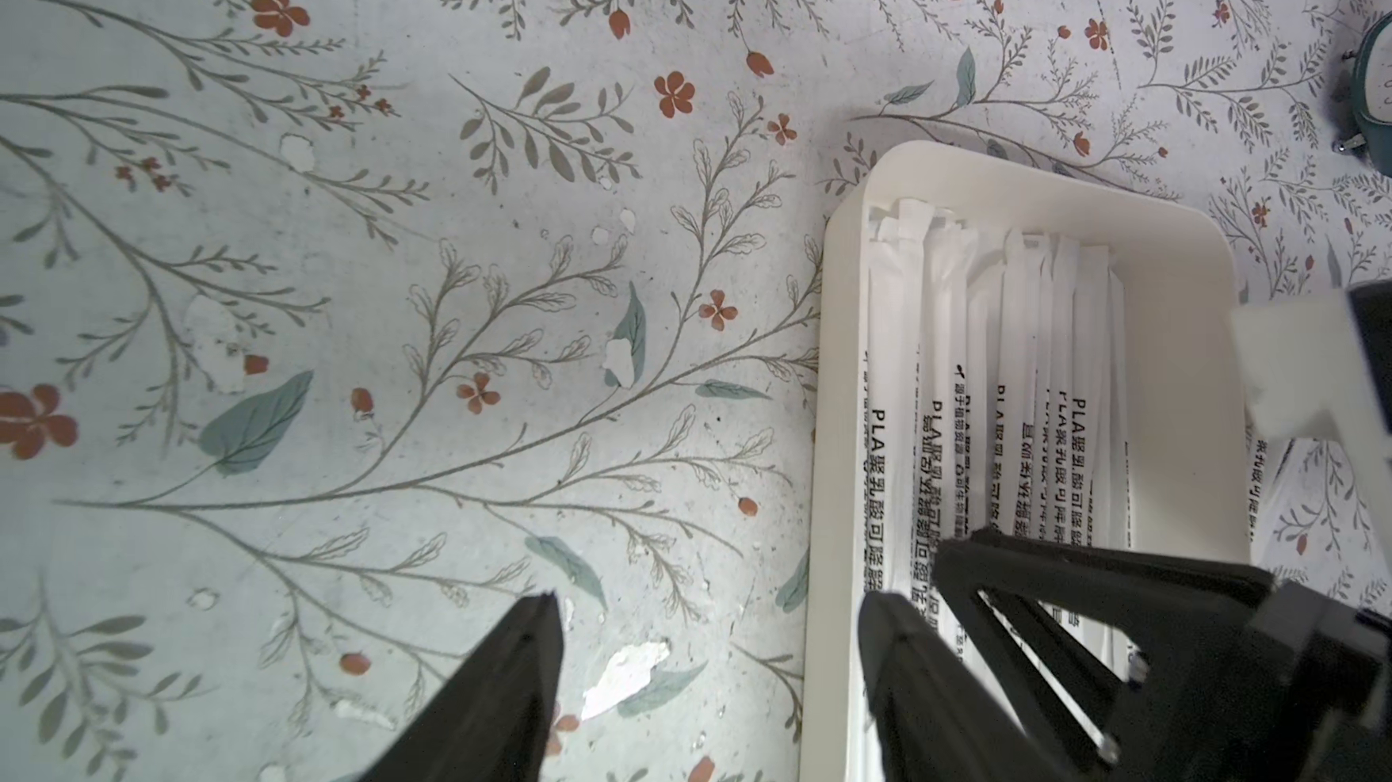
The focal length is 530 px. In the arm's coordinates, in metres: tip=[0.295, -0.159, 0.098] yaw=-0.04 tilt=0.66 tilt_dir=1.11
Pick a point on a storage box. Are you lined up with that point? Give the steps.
Storage box: pixel (1170, 255)
Spot straight below the gripper: (650, 511)
Error right in the picture ≈ 0.232 m
Error up in the picture ≈ 0.095 m
Picture right, in the arm's axes = (cos(yaw), sin(yaw)) = (cos(-0.04), sin(-0.04)) = (0.999, -0.040)
Picture up, in the arm's axes = (-sin(yaw), cos(yaw)) = (0.040, 0.999)
Move = error right · picture right + error up · picture up = 0.232 · (0.999, -0.040) + 0.095 · (0.040, 0.999) = (0.236, 0.086) m
New position = tip + move = (0.295, -0.159) + (0.236, 0.086) = (0.531, -0.073) m
Distance to move = √(0.236² + 0.086²) = 0.251 m
Lined up (within 0.02 m)? 0.251 ≥ 0.02, so no
